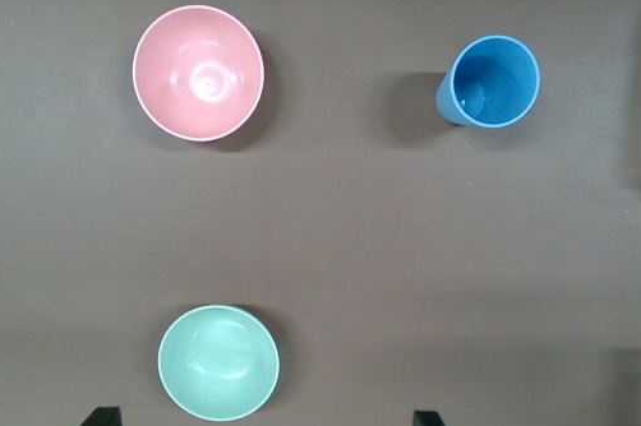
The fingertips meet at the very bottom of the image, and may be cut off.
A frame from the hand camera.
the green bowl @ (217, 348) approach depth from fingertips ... 16.4 in
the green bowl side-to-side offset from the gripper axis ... left 3.5 in
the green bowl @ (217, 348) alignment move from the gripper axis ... left 3.5 in, down 4.6 in
